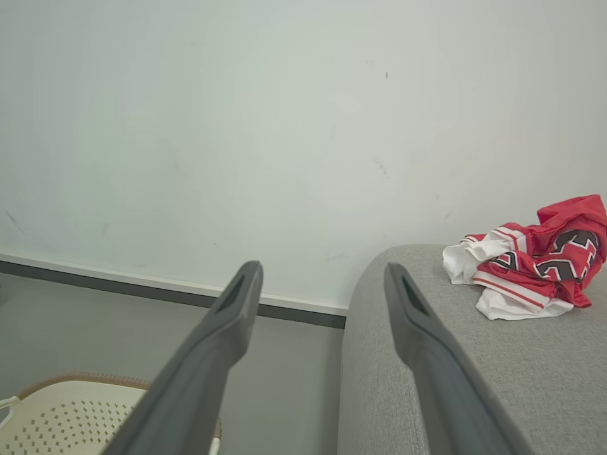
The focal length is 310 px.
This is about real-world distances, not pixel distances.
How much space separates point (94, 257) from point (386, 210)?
756mm

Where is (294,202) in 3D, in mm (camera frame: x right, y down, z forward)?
(-21, -54, 681)

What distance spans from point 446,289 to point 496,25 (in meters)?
0.46

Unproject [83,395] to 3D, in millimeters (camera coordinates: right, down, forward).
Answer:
(-335, 256, 455)

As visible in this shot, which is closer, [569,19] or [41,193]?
[569,19]

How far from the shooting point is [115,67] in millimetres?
632

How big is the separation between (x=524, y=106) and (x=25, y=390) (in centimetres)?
91.7

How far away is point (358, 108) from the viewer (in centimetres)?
58.7

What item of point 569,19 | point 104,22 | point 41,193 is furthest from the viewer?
point 41,193

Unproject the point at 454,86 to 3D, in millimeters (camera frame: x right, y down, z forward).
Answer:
(272, -256, 545)

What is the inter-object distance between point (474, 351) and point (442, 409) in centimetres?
27.7

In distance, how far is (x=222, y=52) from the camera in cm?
59.0

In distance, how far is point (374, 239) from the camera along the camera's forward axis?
27.01 inches

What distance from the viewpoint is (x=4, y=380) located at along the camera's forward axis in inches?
23.11

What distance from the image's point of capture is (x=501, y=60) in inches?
20.34

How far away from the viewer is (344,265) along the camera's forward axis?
0.72 meters

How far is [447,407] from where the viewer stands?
58 millimetres

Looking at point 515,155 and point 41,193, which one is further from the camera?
point 41,193

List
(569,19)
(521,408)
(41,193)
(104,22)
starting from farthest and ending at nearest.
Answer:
(41,193) → (104,22) → (569,19) → (521,408)

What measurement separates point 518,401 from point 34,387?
1.968 ft

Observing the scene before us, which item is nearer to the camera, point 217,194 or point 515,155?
point 515,155

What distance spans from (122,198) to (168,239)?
13.7 cm

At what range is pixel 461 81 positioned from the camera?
53.9 cm
